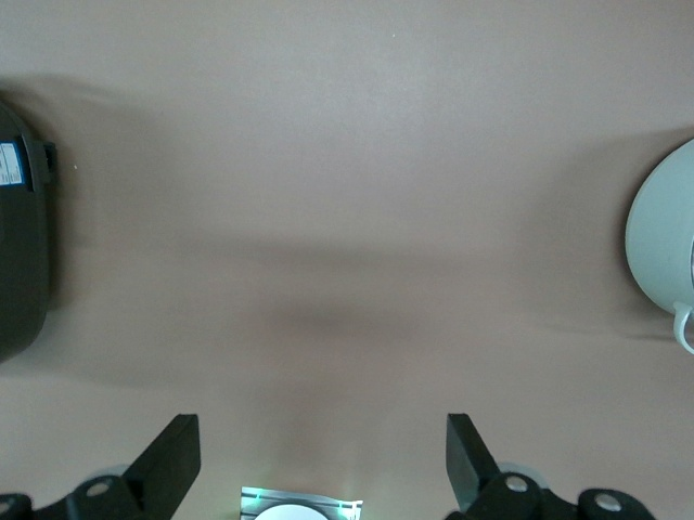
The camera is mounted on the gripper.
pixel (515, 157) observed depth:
52.9 centimetres
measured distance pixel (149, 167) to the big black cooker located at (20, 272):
19.7 centimetres
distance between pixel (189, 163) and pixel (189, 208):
5.9 centimetres
